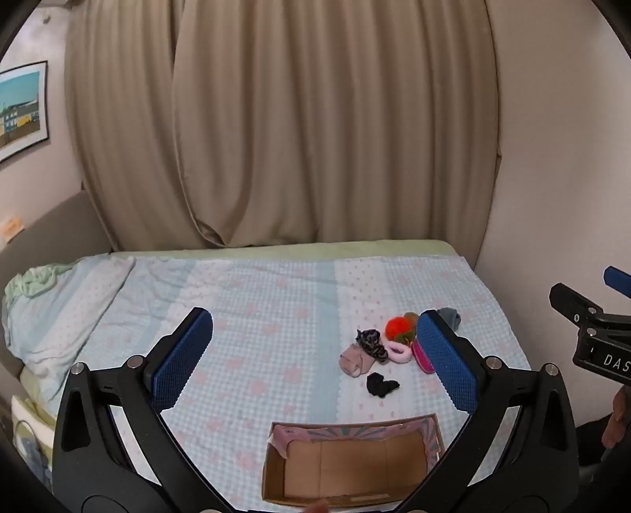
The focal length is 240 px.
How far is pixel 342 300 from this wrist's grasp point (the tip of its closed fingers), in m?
0.726

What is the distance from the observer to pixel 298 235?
105.9cm

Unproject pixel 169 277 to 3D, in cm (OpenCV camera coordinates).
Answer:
(-65.7, 14.1, 96.6)

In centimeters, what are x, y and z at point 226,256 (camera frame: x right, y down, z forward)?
(-40.2, 4.8, 107.9)

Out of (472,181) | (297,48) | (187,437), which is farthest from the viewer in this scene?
(472,181)

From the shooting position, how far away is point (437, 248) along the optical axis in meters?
1.013

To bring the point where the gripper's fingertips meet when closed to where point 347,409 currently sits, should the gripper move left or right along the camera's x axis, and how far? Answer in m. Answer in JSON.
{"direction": "right", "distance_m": 0.085}

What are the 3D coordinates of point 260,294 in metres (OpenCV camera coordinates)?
(-0.195, 0.178, 0.873)

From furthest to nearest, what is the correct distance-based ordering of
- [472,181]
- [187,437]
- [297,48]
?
[472,181]
[297,48]
[187,437]

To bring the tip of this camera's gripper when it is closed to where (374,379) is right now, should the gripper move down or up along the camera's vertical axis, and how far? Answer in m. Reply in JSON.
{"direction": "down", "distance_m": 0.300}

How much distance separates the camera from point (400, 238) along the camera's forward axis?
3.490 ft

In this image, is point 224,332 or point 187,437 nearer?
point 187,437

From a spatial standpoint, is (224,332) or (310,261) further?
(310,261)

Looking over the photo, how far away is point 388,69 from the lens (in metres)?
0.683

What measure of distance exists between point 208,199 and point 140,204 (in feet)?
1.412

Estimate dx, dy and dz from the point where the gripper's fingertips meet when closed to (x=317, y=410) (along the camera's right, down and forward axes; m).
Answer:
(0.009, 0.377, 0.377)

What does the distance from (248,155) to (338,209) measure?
1.394ft

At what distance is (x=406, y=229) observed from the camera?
1.042 m

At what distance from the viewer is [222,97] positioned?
729 mm

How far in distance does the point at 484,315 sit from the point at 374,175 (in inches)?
26.75

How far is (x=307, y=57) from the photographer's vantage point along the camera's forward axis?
0.693m

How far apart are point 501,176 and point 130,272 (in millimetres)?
1814

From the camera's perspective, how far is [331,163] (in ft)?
2.906

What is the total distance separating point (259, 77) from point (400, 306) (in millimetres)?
968

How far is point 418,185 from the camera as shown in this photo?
91.7 cm

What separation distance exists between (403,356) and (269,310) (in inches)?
18.23

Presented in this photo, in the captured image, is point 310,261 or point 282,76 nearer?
point 282,76
